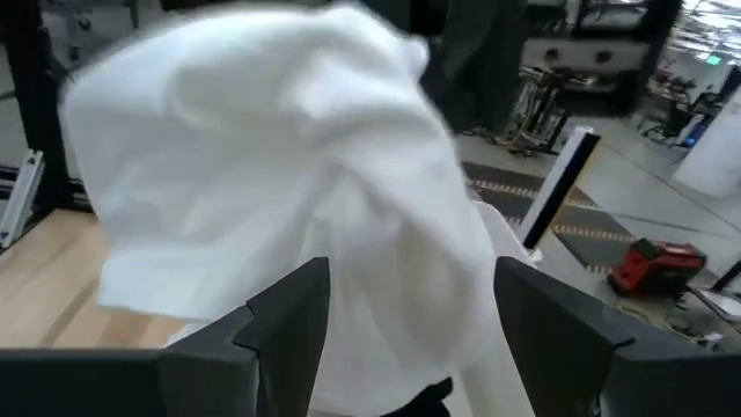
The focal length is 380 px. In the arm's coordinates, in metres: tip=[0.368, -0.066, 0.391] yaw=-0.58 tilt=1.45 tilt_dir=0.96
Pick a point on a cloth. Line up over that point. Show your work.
Cloth: at (278, 174)
Going straight down, the gripper lands: below the picture
Error right in the picture ~ -0.047 m
Error up in the picture ~ 0.029 m
Picture right, in the arm's axes = (cos(yaw), sin(yaw)) = (cos(-0.58), sin(-0.58)) = (0.836, -0.548)
Picture up, in the arm's axes = (-sin(yaw), cos(yaw)) = (0.548, 0.836)
Move = error right * picture right + error up * picture up = -0.047 * (0.836, -0.548) + 0.029 * (0.548, 0.836) = (-0.023, 0.050) m
New position = tip + move = (0.368, -0.066) + (-0.023, 0.050) = (0.345, -0.016) m
Distance to move = sqrt((-0.023)**2 + 0.050**2) = 0.055 m
Lined up before moving (within 0.02 m)? 0.055 >= 0.02, so no
